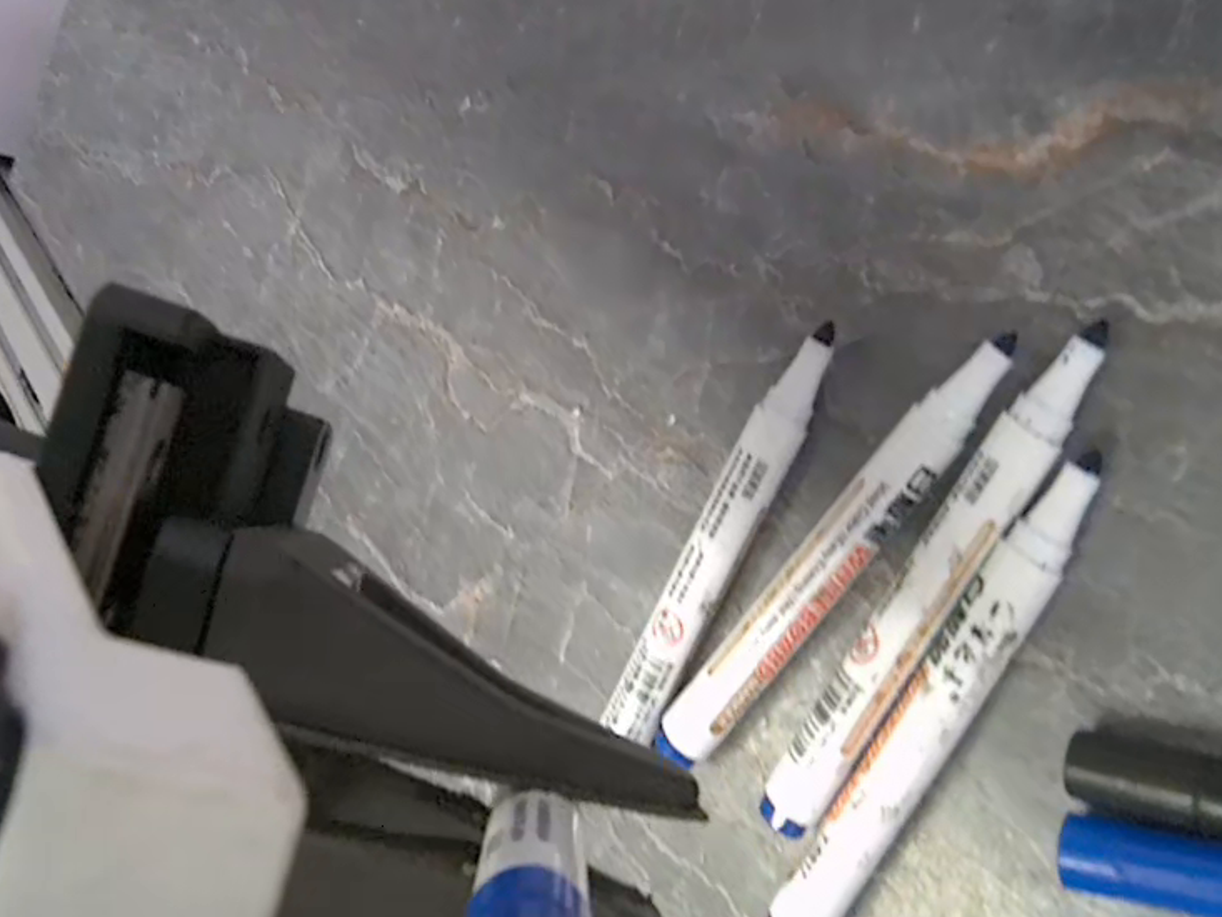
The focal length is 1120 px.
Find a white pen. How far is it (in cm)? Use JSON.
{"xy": [1029, 434], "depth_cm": 22.9}
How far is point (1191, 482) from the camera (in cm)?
21.9
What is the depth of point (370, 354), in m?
0.395
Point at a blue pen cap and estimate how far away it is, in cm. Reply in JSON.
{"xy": [1207, 879], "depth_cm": 20.2}
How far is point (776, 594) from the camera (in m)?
0.266
